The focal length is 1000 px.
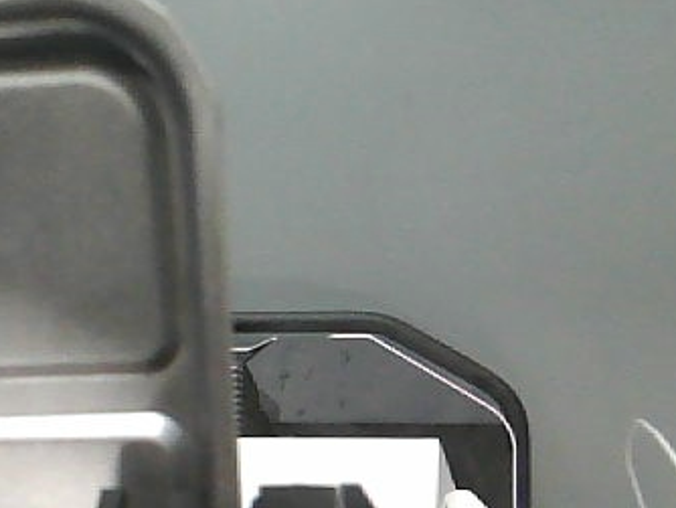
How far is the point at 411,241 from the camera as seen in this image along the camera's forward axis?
3.085ft

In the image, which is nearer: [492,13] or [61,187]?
[61,187]

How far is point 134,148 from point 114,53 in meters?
0.013

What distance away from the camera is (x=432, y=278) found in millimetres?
941

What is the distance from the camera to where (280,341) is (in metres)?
1.022

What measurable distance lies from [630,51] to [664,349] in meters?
0.276

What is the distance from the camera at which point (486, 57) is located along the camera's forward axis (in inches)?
36.34

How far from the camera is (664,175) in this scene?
0.940 metres

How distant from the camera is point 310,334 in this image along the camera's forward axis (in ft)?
3.339

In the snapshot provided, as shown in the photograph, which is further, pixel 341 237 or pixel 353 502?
pixel 341 237

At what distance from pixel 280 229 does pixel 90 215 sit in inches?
34.16

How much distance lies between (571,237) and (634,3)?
225mm

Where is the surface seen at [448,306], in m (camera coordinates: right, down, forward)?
(0.102, 0.049, 0.943)

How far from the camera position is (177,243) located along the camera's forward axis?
13.8 cm

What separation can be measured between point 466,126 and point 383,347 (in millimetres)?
227

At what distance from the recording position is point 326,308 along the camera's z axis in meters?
1.021

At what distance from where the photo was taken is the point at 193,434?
14.3cm

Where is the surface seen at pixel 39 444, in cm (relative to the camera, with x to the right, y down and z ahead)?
(-4.6, 3.0, 15.0)

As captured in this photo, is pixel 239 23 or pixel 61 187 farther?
pixel 239 23

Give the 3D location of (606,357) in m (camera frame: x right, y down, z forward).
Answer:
(0.247, 0.097, 0.956)

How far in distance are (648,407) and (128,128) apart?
0.927 m
